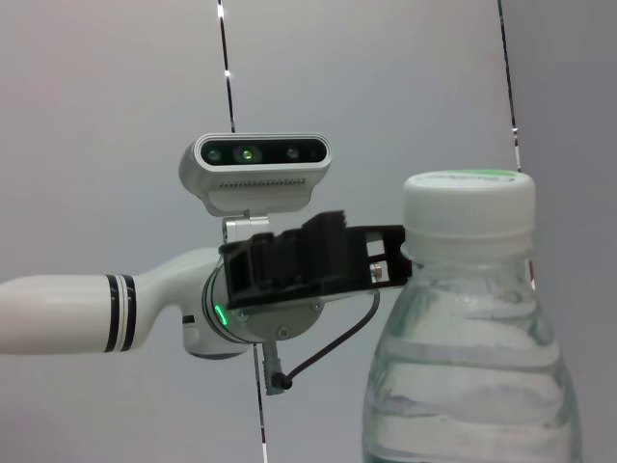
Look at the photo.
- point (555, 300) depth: 79 cm
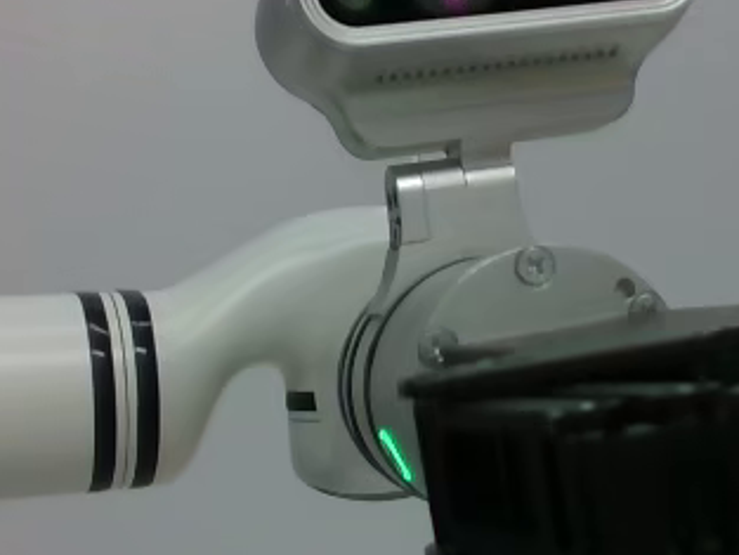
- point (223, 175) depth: 74 cm
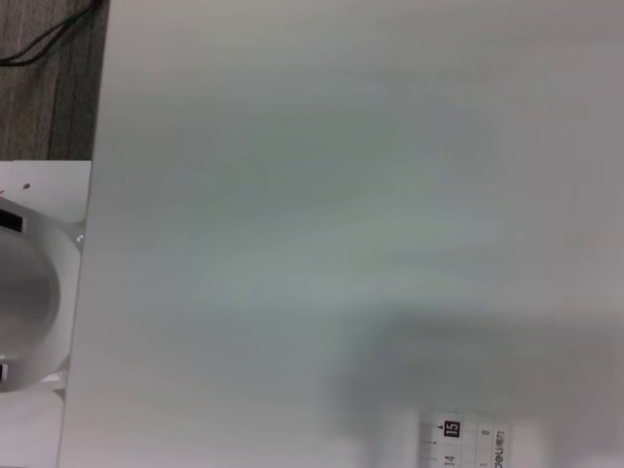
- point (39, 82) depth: 110 cm
